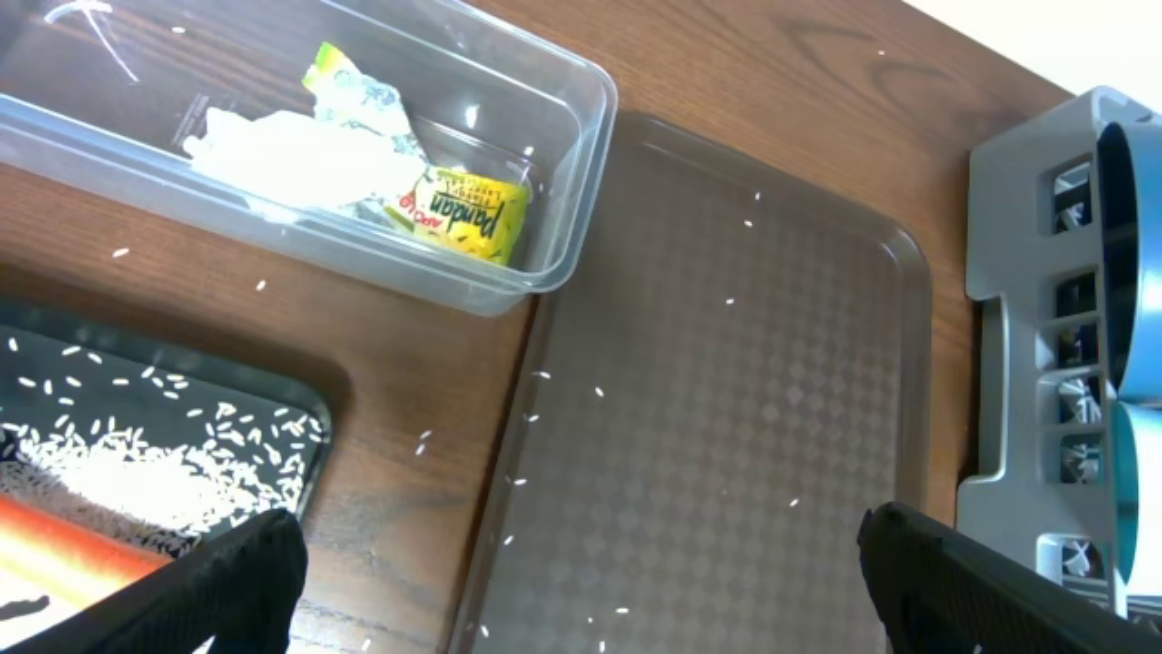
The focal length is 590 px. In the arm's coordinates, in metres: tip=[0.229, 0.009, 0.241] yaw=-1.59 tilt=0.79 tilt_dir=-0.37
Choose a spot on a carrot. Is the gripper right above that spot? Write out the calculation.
Carrot: pixel (62, 556)
Where the gripper would land: (431, 504)
Gap right in the image ≈ -0.153 m
Gap up in the image ≈ -0.022 m
Image right, in the arm's axes = (cos(yaw), sin(yaw)) = (cos(-1.59), sin(-1.59)) = (-0.019, -1.000)
Image up, in the arm's axes = (-sin(yaw), cos(yaw)) = (1.000, -0.019)
Move = gap right × image right + gap up × image up = -0.153 × (-0.019, -1.000) + (-0.022) × (1.000, -0.019) = (-0.019, 0.153) m
Goal = tip + move = (0.229, 0.009) + (-0.019, 0.153) = (0.210, 0.162) m
Distance to move = √((-0.019)² + 0.153²) = 0.154 m
Lined up (within 0.02 m)? 0.154 ≥ 0.02, so no
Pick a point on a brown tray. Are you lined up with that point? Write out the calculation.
Brown tray: pixel (716, 427)
Where the gripper would land: (431, 504)
Gap right in the image ≈ 0.177 m
Gap up in the image ≈ 0.050 m
Image right, in the arm's axes = (cos(yaw), sin(yaw)) = (cos(-1.59), sin(-1.59)) = (-0.019, -1.000)
Image up, in the arm's axes = (-sin(yaw), cos(yaw)) = (1.000, -0.019)
Move = gap right × image right + gap up × image up = 0.177 × (-0.019, -1.000) + 0.050 × (1.000, -0.019) = (0.047, -0.178) m
Goal = tip + move = (0.229, 0.009) + (0.047, -0.178) = (0.276, -0.169) m
Distance to move = √(0.047² + (-0.178)²) = 0.184 m
Lined up (within 0.02 m)? 0.184 ≥ 0.02, so no
